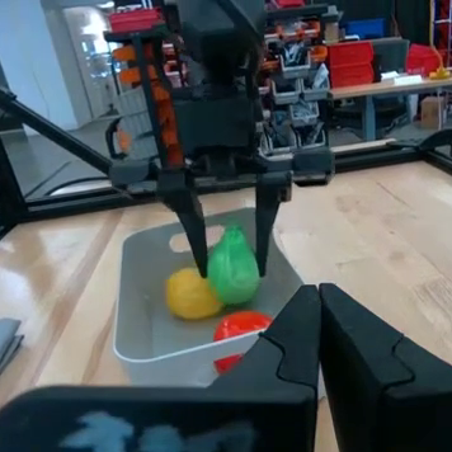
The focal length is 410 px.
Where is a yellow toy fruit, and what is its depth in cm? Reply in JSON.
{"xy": [193, 304], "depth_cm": 36.2}
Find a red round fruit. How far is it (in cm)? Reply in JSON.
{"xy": [241, 323], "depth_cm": 28.7}
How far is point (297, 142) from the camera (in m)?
2.153
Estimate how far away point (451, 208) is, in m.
0.541
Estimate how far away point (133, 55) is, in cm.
226.6
